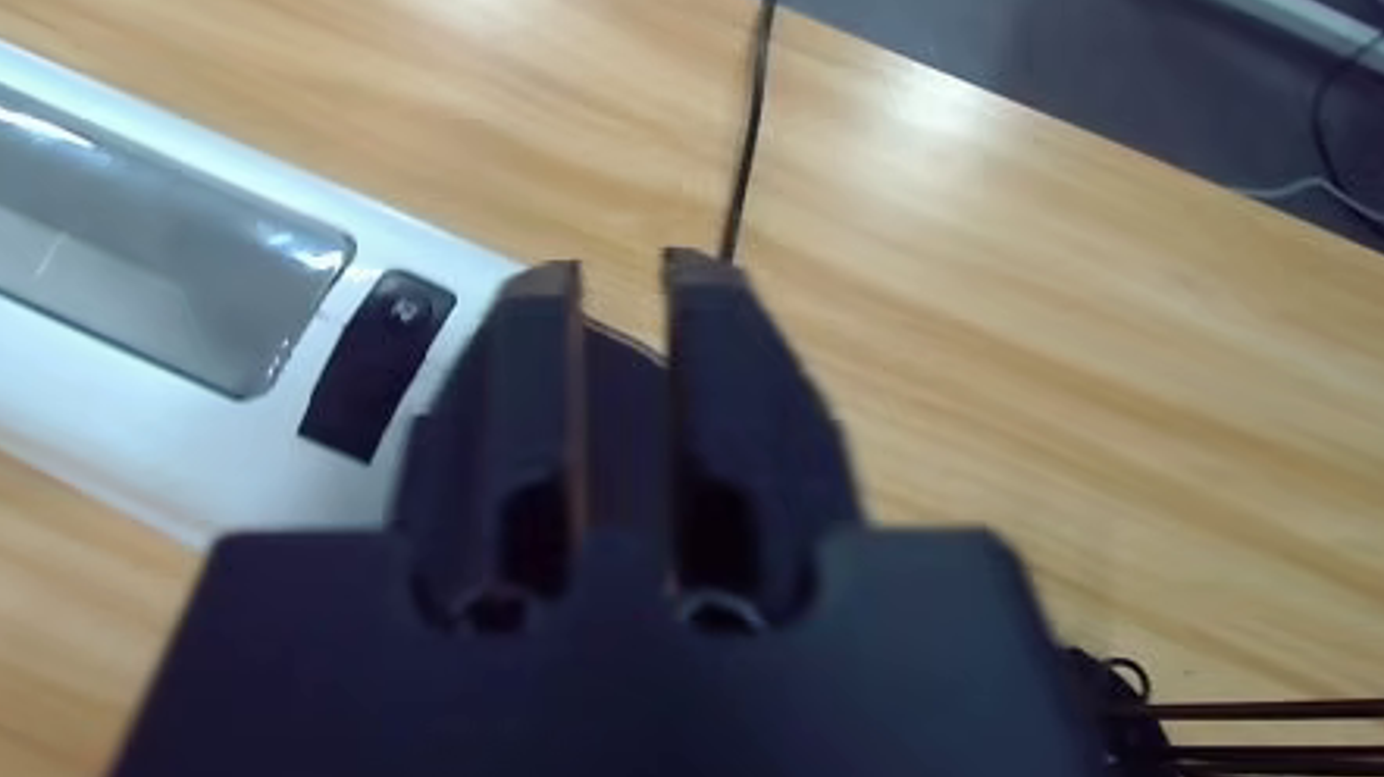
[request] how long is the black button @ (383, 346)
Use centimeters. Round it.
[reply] It's about 5 cm long.
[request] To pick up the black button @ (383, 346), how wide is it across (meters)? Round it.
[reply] Best guess: 0.02 m.
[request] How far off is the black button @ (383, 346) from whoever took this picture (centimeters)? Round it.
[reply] Around 23 cm.
